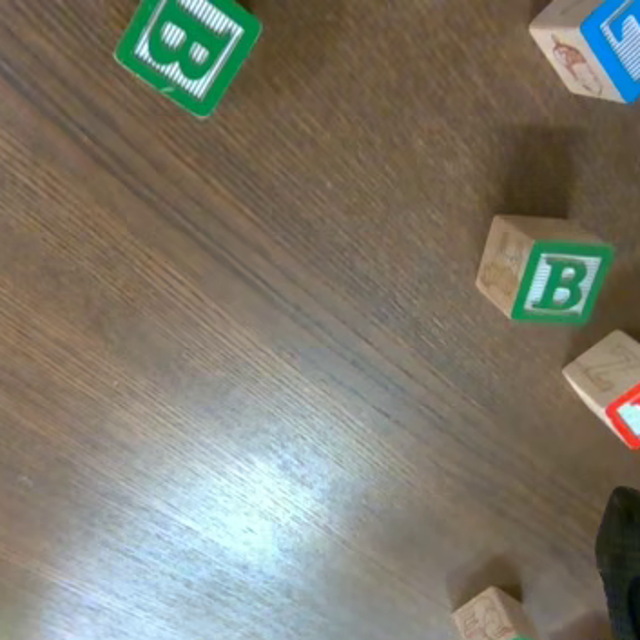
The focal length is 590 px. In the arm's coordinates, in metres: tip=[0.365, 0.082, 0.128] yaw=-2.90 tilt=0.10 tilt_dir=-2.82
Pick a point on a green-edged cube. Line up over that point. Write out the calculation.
Green-edged cube: at (548, 260)
Where the gripper would land: (235, 258)
Error right in the picture ≈ 0.104 m
Error up in the picture ≈ 0.007 m
Picture right, in the arm's axes = (cos(yaw), sin(yaw)) = (cos(-2.90), sin(-2.90)) = (-0.971, -0.239)
Picture up, in the arm's axes = (-sin(yaw), cos(yaw)) = (0.239, -0.971)
Move = error right * picture right + error up * picture up = 0.104 * (-0.971, -0.239) + 0.007 * (0.239, -0.971) = (-0.099, -0.032) m
Goal = tip + move = (0.365, 0.082) + (-0.099, -0.032) = (0.266, 0.050) m
Length of the move = sqrt((-0.099)^2 + (-0.032)^2) = 0.104 m
Lined up before the move (within 0.02 m)? 0.104 >= 0.02, so no
